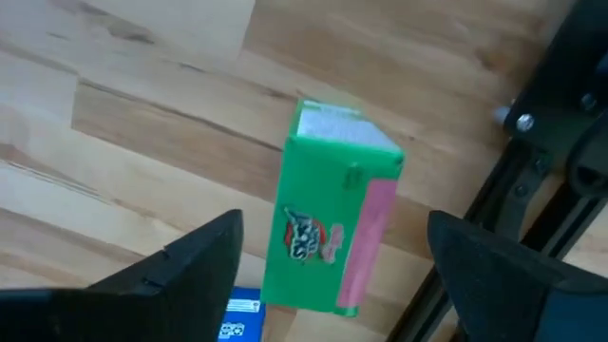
Is 2 centimetres more than the distance from the fingertips to the green cereal box seen at [332, 229]? (yes/no) yes
